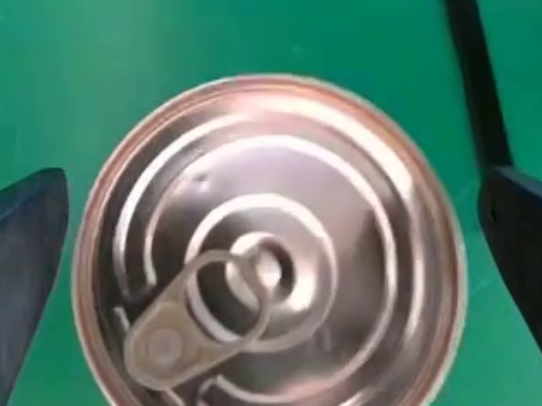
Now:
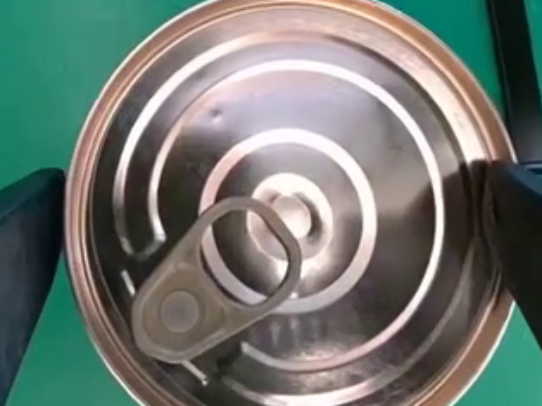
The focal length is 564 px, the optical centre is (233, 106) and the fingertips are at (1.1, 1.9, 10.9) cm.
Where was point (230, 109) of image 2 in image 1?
[214, 176]
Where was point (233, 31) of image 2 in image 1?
[219, 112]
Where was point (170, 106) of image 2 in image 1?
[163, 173]
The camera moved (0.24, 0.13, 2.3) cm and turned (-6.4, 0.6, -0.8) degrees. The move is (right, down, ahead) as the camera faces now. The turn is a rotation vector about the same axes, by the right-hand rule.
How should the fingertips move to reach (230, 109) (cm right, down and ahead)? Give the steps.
Same point in image 1: (214, 176)
Lens distortion: too large to triangulate
Estimated depth ≈ 10.9 cm
Right of the camera = (x - centre x) * depth / focal length = (230 - 233) * 10.9 / 564 = -0.1 cm
Down from the camera = (y - centre y) * depth / focal length = (109 - 106) * 10.9 / 564 = 0.1 cm
Offset = (right, down, depth) - fingertips = (-0.1, 0.1, 10.9) - (1.1, 1.9, 10.9) = (-1.2, -1.8, 0.0) cm
If I closed now, would that point be between the fingertips? maybe
